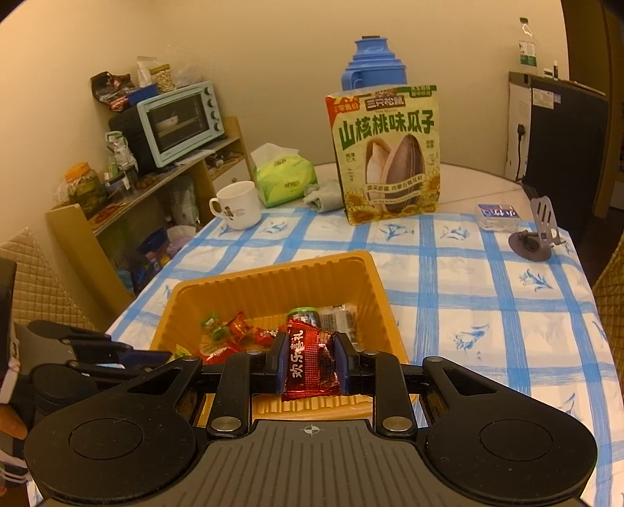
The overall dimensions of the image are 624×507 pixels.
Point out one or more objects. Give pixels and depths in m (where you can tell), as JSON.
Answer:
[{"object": "dark red candy packet", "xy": [308, 359], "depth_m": 0.128}, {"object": "phone stand", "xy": [534, 238]}, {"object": "tray", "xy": [273, 280], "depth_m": 0.376}]

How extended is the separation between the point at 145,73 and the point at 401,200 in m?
1.304

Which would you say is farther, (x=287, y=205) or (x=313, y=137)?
(x=313, y=137)

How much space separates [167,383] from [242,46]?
140.7 centimetres

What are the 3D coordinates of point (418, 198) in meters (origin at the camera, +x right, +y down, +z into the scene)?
(0.203, -0.135, 0.518)

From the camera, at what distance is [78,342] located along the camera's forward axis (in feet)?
0.596

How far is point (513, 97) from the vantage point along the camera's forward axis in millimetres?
717

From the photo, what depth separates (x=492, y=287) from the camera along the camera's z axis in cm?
36.1

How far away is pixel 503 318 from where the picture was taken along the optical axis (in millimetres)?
317

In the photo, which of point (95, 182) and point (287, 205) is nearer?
point (287, 205)

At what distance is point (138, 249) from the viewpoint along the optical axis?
113.8 centimetres

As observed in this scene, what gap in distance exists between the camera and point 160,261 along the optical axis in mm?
1040

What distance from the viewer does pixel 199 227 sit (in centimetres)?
118.6

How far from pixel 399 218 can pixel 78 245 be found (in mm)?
1000

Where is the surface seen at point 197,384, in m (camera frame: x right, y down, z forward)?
(-0.035, 0.035, 0.080)

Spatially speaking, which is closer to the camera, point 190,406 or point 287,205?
point 190,406

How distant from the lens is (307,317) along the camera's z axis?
35.4cm

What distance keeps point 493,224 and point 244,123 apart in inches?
48.22
